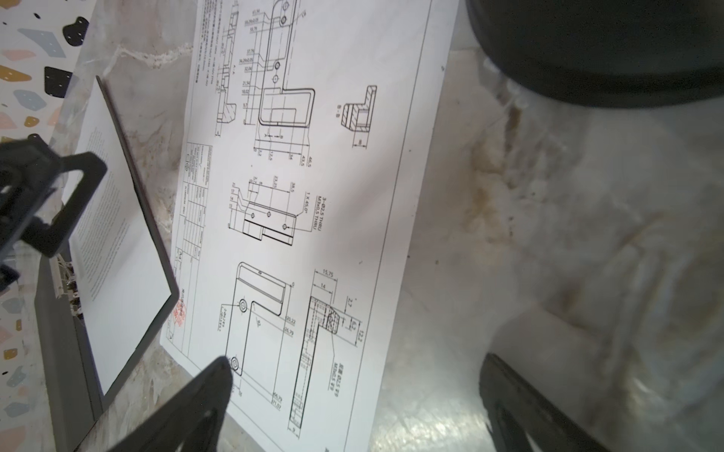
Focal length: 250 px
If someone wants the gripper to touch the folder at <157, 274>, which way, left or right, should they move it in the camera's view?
left
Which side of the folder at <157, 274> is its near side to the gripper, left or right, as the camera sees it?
right
